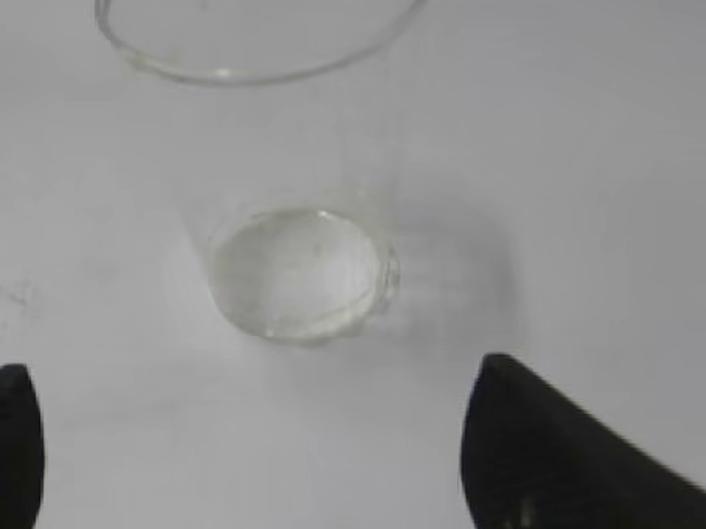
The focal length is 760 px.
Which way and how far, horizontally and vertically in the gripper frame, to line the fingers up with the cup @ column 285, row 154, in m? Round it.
Shift 0.01m to the right and 0.03m up.

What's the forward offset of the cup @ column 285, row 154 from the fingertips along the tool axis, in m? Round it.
About 0.06m, forward only.

